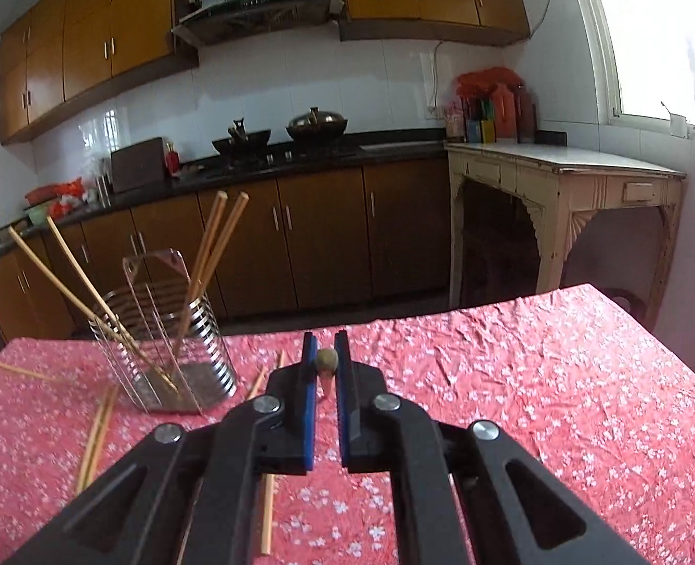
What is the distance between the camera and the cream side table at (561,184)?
60.0 centimeters.

